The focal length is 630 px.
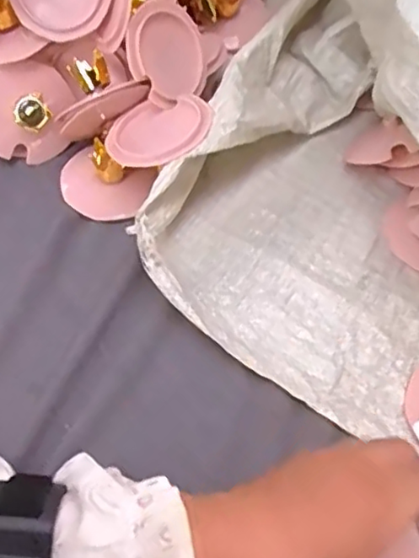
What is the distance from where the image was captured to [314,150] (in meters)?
0.499

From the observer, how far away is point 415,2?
0.354m

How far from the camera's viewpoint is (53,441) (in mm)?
373

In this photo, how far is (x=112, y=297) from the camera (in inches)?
16.69

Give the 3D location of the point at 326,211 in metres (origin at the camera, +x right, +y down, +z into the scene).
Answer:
(0.087, -0.050, 0.470)

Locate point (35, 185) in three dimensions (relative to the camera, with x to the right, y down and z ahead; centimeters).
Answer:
(-13.6, -7.3, 48.6)

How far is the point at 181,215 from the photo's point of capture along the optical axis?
466 millimetres

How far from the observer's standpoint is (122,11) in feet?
1.416

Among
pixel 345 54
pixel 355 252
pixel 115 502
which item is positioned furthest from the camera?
pixel 345 54

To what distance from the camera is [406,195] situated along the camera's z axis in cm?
46.8

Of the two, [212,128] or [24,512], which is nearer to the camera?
[24,512]

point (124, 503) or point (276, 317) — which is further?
point (276, 317)

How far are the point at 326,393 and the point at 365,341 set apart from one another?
45 mm

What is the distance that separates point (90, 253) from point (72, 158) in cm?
10.1

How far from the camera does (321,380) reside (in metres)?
0.395

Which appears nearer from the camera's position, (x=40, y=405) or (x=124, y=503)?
(x=124, y=503)

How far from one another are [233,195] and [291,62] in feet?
0.384

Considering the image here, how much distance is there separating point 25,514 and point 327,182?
0.325 metres

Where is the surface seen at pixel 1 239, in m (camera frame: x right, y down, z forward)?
(-0.160, -0.030, 0.473)

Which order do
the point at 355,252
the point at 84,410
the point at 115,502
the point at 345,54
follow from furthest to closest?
the point at 345,54 > the point at 355,252 > the point at 84,410 > the point at 115,502

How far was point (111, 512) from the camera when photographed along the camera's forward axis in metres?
0.268

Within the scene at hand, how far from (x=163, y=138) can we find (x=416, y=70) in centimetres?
17.1

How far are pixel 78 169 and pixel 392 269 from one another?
0.258m
